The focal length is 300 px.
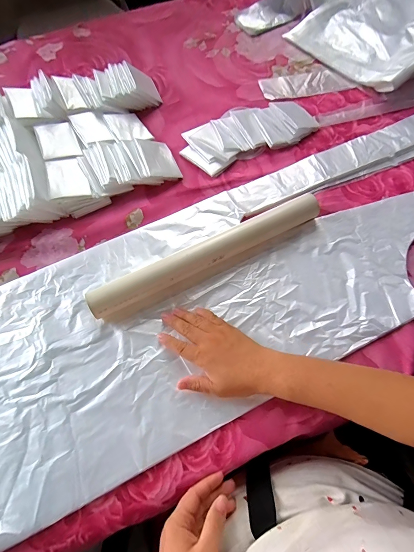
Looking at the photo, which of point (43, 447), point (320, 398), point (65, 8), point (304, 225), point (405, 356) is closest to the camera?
point (320, 398)

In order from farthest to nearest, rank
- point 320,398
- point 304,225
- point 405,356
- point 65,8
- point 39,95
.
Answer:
point 65,8, point 39,95, point 304,225, point 405,356, point 320,398

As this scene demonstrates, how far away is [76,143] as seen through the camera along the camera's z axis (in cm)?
51.3

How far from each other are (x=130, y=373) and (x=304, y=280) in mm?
273

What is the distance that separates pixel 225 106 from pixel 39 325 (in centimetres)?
50.1

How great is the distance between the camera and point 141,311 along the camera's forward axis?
0.42 metres

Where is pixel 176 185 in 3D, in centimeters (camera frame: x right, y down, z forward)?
(-5.1, -15.2, 50.7)

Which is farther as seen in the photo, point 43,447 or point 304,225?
point 304,225

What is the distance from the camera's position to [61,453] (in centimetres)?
35.4

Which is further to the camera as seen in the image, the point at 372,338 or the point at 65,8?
the point at 65,8

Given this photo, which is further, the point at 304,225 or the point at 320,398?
the point at 304,225

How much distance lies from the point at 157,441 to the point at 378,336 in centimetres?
31.3

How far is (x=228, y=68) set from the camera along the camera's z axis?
2.022ft

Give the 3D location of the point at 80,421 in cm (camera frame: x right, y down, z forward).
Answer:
(-15.5, 17.8, 36.8)

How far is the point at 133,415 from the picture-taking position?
0.37m

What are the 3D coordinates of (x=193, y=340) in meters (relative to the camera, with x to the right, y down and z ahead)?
(-0.017, 0.082, 0.385)

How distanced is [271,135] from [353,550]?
0.54 meters

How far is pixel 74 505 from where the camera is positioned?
33.7 centimetres

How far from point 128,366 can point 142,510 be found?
161 millimetres

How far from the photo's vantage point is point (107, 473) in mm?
347

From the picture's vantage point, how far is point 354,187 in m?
0.50

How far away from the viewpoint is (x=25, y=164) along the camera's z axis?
1.498ft

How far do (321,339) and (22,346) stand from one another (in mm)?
399
